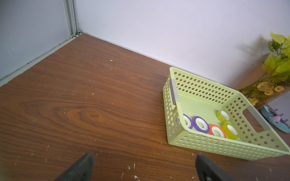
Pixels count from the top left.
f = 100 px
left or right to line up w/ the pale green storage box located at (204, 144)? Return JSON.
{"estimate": "right"}
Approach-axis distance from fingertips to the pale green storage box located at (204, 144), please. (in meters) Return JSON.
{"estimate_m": 0.091}
